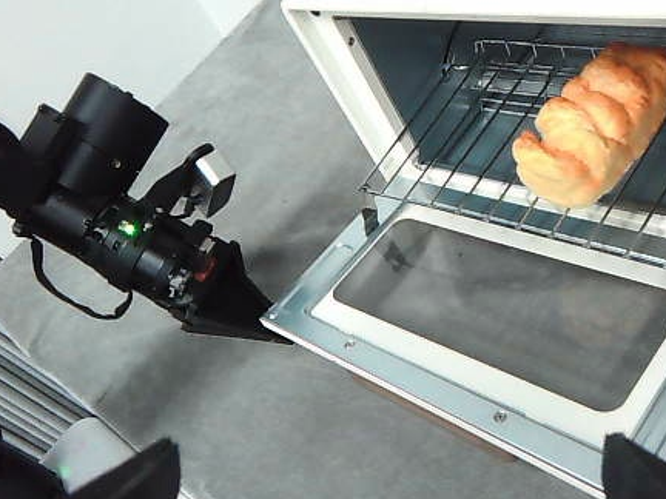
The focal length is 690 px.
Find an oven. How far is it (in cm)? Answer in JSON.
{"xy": [548, 328], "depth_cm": 46.3}
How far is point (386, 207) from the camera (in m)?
0.554
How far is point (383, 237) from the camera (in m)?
0.583
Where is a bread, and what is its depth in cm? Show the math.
Location: (609, 113)
Edge pixels: (536, 194), (661, 49)
Span in the image = √((661 - 536)² + (194 - 49)²) = 191 px
Actual span ≈ 10.6 cm
Distance from the camera = focal length × actual span / span in the image = 690 × 10.6 / 191 = 38.3 cm
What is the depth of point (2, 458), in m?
0.512
